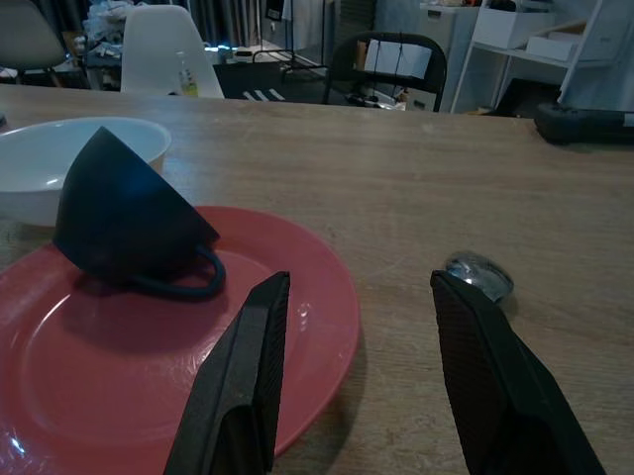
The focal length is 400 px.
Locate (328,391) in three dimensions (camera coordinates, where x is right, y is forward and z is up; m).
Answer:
(0.006, 0.185, -0.070)

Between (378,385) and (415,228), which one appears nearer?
(378,385)

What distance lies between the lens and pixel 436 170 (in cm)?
43.0

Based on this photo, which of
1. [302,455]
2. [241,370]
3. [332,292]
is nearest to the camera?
[241,370]

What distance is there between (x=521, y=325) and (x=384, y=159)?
25.8 centimetres

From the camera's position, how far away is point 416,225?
13.02 inches

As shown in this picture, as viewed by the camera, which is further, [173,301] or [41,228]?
[41,228]

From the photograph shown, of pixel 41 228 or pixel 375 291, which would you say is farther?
pixel 41 228

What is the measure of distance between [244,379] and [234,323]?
0.050ft

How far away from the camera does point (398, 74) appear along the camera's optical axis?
134.6 cm

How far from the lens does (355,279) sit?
0.269 metres

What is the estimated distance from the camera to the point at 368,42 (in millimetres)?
1341

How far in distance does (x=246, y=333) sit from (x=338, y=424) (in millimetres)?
125

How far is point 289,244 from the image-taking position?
0.277 meters

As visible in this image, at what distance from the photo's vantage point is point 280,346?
91mm

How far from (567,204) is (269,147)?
311 mm

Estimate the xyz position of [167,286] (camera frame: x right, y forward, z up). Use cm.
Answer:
(-8.8, 24.1, -3.0)

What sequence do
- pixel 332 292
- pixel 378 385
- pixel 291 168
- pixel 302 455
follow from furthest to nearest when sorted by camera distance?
pixel 291 168
pixel 332 292
pixel 378 385
pixel 302 455

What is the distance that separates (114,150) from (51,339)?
0.105 m

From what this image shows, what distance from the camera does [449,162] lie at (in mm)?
450

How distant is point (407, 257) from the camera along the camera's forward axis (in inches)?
11.47

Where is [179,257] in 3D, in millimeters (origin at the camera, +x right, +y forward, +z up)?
(-81, 242, -13)

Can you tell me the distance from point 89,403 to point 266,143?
1.163 ft
